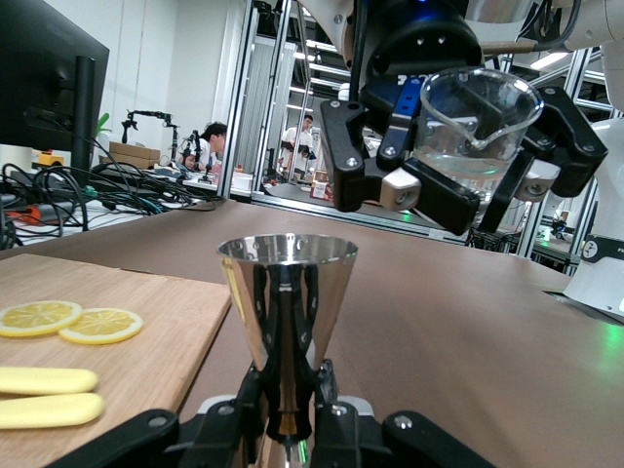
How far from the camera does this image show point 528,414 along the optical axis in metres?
0.323

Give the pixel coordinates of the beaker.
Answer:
(475,117)

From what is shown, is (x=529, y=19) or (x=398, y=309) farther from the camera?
(x=398, y=309)

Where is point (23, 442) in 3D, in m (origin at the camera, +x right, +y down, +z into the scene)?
(-0.137, 0.096, 0.177)

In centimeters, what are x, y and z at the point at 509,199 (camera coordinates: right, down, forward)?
(10.3, -2.1, 19.9)

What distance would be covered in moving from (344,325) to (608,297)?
609 millimetres

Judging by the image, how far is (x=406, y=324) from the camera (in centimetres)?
49.0

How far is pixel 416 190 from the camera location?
19.6 cm

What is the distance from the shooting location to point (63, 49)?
0.877m

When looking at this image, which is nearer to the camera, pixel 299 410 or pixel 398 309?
pixel 299 410

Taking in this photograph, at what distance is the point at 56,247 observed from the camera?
51.7cm

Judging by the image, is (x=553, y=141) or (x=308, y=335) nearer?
(x=308, y=335)

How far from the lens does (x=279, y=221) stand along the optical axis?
3.858 ft

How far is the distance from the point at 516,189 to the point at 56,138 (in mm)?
1031

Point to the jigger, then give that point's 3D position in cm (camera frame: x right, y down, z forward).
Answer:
(285,293), at (-0.8, 1.5, 10.5)

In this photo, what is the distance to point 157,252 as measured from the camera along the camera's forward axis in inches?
23.16

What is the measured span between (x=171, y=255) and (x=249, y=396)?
19.67 inches

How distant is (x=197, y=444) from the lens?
3.70 inches

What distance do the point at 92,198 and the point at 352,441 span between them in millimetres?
873
